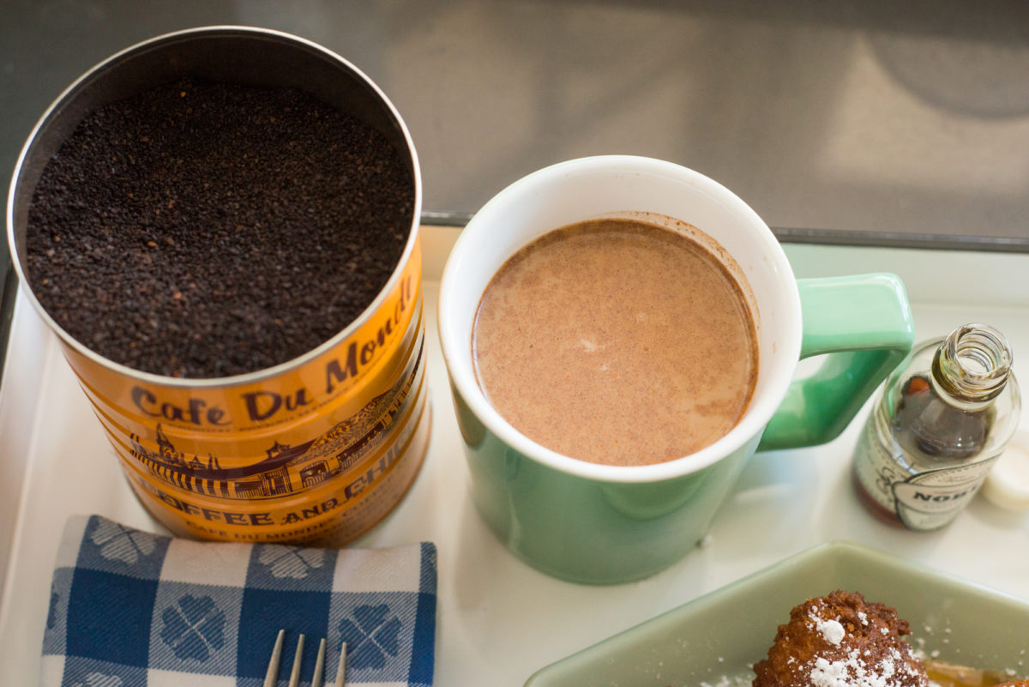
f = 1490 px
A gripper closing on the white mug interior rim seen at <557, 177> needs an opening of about 4 in.
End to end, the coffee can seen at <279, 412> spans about 5 in.
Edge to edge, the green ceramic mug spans 5 in.
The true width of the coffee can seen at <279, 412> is 3 in.
